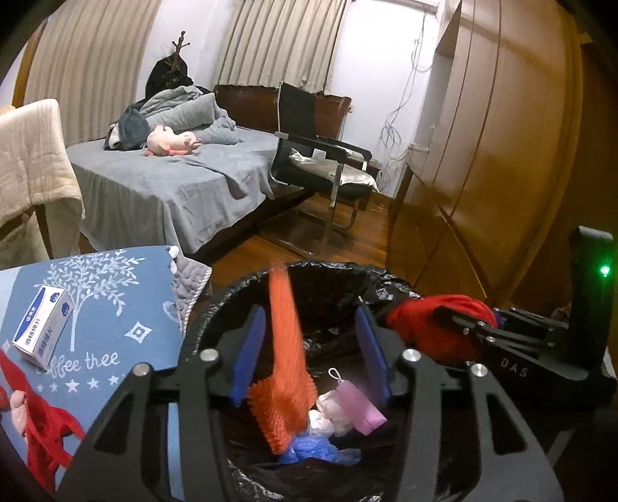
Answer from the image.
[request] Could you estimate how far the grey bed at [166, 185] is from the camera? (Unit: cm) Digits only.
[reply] 67.9
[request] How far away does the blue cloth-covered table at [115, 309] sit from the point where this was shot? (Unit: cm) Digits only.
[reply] 21.0
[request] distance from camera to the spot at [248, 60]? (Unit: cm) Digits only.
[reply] 207.4
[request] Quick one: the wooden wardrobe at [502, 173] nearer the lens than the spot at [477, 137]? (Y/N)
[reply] Y
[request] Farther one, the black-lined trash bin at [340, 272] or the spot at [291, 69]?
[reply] spot at [291, 69]
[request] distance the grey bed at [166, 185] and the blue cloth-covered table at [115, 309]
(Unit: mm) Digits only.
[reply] 612
